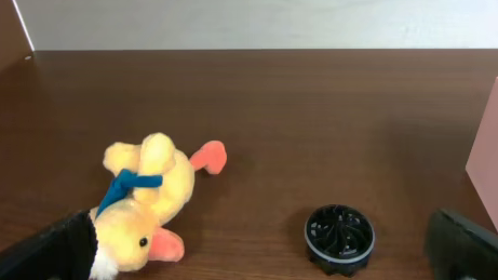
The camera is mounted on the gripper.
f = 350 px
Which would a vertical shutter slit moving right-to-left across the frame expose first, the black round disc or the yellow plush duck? The black round disc.
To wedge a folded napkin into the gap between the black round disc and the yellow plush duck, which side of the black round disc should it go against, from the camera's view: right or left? Left.
